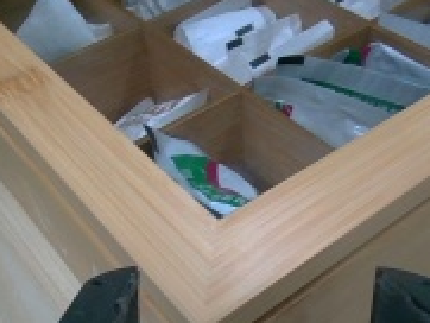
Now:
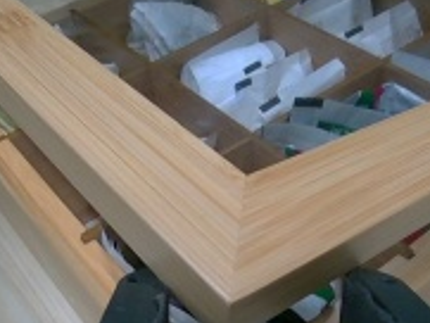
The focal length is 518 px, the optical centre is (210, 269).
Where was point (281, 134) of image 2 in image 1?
[270, 86]
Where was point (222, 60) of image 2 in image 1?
[214, 22]
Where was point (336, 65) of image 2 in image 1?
[325, 26]
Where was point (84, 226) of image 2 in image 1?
hidden
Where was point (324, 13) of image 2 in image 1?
out of view
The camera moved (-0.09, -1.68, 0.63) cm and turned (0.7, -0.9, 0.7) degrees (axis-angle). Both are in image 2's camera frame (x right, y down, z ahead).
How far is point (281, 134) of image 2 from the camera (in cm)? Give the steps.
In image 1: (270, 86)
Lens distortion: small
With the camera's turn undone = (270, 86) rotated by (-0.7, 0.9, -0.7) degrees = (276, 92)
Shift in y = 92 - 134 = -42 px
Pixels from centre = 92 - 269 = -177 px
Depth = (focal length * move down - pixels from centre * move ahead) / shift = (518 * (-1.68) - (-177) * 0.63) / (-42) = (-870.24 - (-111.51)) / (-42) = -758.73 / (-42) = 18.1 cm
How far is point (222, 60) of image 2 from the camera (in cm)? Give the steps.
In image 1: (214, 22)
Lens distortion: small
With the camera's turn undone = (214, 22) rotated by (-0.7, 0.9, -0.7) degrees = (219, 30)
Shift in y = 30 - 60 = -30 px
Pixels from centre = 30 - 269 = -239 px
Depth = (focal length * move down - pixels from centre * move ahead) / shift = (518 * (-1.68) - (-239) * 0.63) / (-30) = (-870.24 - (-150.57)) / (-30) = -719.67 / (-30) = 24.0 cm
